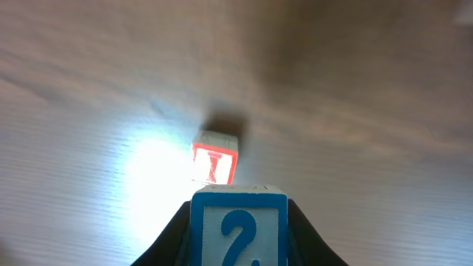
Lining up the fingers on the block at (239,213) means moving them 2 mm to the right and 16 mm up.
